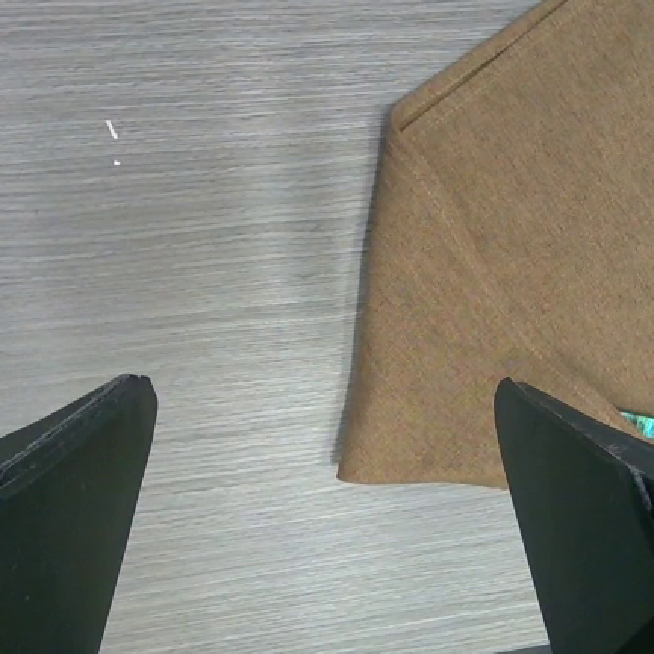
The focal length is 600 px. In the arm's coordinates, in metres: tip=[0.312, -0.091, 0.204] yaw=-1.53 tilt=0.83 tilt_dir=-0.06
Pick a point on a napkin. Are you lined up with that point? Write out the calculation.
Napkin: pixel (435, 358)
Going straight down, the gripper lands at: (289, 329)
Error right in the image ≈ 0.081 m
Error up in the image ≈ -0.014 m
Image right, in the arm's axes = (cos(yaw), sin(yaw)) = (cos(-1.53), sin(-1.53)) = (0.041, -0.999)
Image up, in the arm's axes = (-sin(yaw), cos(yaw)) = (0.999, 0.041)
Move = error right × image right + error up × image up = 0.081 × (0.041, -0.999) + (-0.014) × (0.999, 0.041) = (-0.011, -0.081) m
Target = tip + move = (0.312, -0.091) + (-0.011, -0.081) = (0.301, -0.172) m
Length of the move = √((-0.011)² + (-0.081)²) = 0.082 m
Lined up (within 0.02 m)? 0.082 ≥ 0.02, so no
